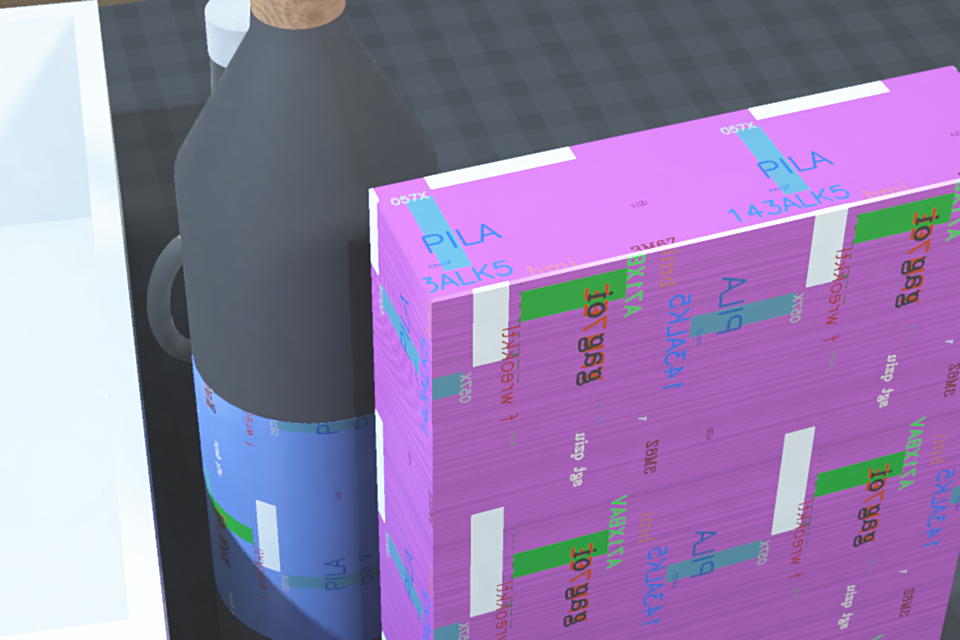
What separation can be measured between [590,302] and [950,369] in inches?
5.76

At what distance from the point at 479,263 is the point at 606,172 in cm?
5.9

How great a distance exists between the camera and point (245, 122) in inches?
26.94

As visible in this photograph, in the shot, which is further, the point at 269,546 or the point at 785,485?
the point at 269,546

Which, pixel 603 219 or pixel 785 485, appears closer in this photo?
pixel 603 219

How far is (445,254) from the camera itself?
2.045 feet

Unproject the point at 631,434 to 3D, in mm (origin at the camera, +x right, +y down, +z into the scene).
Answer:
(47, 36, 672)

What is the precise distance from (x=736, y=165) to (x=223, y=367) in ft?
0.635

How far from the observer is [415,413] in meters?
0.655

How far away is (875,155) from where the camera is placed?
2.174 feet

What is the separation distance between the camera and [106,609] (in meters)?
0.875

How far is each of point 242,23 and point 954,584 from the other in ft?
1.222

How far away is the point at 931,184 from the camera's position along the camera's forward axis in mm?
652

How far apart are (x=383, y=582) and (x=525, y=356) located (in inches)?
6.01

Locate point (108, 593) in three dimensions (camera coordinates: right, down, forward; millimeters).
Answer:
(-152, 112, 882)

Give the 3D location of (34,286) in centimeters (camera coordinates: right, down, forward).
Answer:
(-21.3, -1.6, 103.1)

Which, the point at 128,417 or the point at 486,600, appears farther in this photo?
the point at 128,417

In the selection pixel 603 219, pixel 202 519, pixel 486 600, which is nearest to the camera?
pixel 603 219

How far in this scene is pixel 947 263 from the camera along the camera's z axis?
67.5 centimetres

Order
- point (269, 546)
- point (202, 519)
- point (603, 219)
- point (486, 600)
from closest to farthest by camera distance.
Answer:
1. point (603, 219)
2. point (486, 600)
3. point (269, 546)
4. point (202, 519)

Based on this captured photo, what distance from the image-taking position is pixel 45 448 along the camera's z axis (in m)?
0.946

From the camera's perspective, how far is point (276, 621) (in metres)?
0.808

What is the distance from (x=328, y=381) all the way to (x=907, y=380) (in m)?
0.192
